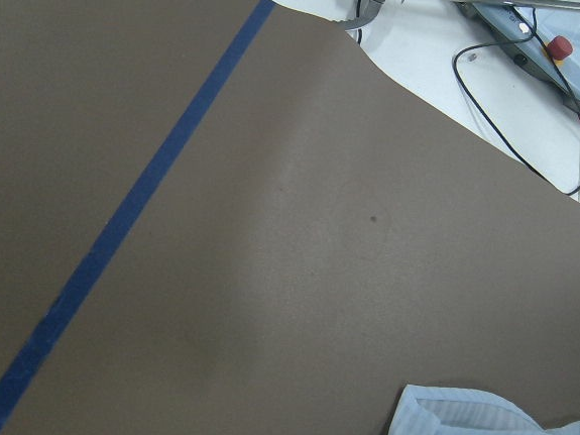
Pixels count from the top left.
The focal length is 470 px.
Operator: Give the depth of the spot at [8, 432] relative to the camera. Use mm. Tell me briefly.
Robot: In camera coordinates, the spot at [8, 432] has a depth of 172 millimetres.
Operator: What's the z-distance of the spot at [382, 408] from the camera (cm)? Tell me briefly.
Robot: The spot at [382, 408] lies at roughly 23.4 centimetres from the camera.
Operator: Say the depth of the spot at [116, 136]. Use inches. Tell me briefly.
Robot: Seen from the camera, the spot at [116, 136] lies at a depth of 9.4 inches.
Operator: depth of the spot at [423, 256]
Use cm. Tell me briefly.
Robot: The z-distance from the camera to the spot at [423, 256] is 28.4 centimetres.
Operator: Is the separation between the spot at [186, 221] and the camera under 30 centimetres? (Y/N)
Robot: Y
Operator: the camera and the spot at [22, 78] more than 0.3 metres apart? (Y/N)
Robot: N
